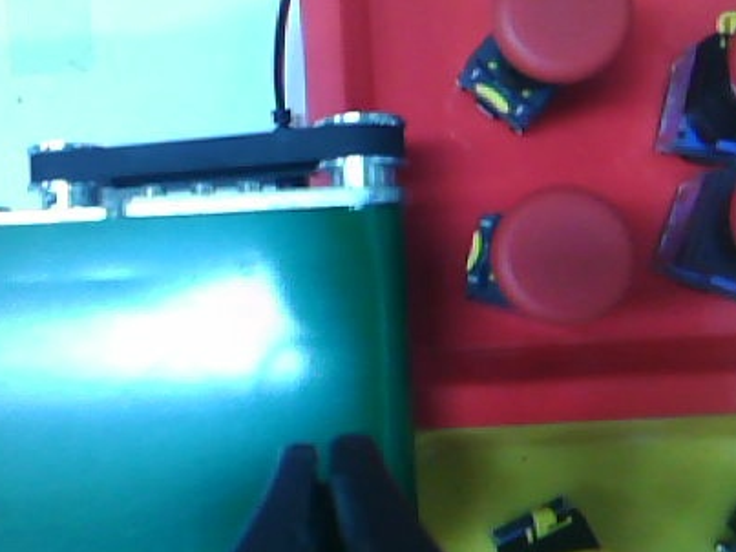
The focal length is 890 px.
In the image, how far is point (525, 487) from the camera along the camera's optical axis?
12.61 inches

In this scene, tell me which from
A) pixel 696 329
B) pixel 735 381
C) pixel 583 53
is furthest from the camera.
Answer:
pixel 696 329

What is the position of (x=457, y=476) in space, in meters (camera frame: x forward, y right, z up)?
(0.320, 0.032, -0.071)

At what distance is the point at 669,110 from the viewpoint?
313 mm

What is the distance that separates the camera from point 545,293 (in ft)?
0.80

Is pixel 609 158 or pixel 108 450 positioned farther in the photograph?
pixel 609 158

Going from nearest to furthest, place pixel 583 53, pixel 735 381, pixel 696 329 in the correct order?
pixel 583 53 → pixel 735 381 → pixel 696 329

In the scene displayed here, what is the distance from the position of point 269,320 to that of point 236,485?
0.154ft

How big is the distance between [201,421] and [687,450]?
0.573ft

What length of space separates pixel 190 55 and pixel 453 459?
17.6 centimetres

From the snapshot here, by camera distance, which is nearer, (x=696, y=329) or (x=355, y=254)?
(x=355, y=254)

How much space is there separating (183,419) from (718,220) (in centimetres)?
17.0

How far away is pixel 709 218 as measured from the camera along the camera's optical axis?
281 millimetres

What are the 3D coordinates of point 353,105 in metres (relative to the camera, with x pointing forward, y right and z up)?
(0.304, -0.005, 0.058)

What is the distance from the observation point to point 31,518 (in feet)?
0.81

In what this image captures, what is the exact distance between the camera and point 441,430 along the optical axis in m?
0.32

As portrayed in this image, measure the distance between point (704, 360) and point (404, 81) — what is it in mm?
141

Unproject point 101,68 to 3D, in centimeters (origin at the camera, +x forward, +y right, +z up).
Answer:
(33.0, -9.9, 7.7)

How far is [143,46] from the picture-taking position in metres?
0.33

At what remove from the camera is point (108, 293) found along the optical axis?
25.2 cm

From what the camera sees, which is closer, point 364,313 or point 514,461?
point 364,313

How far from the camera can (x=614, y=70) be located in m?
0.33

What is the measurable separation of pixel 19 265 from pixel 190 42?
119 mm
